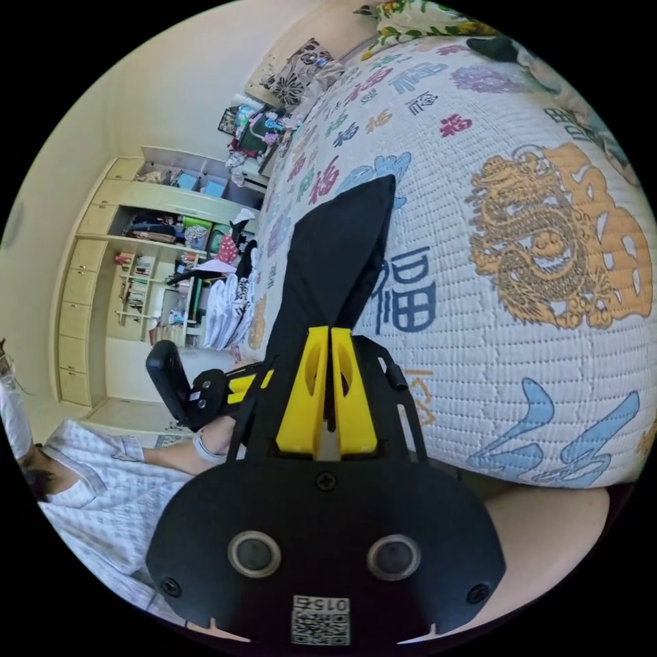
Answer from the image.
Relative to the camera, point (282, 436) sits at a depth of 0.061 m.
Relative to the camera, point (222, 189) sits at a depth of 2.011 m.
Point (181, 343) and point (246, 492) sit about 2.581 m from each other.
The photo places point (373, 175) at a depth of 0.229 m.
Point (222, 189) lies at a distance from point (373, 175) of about 2.984 m.
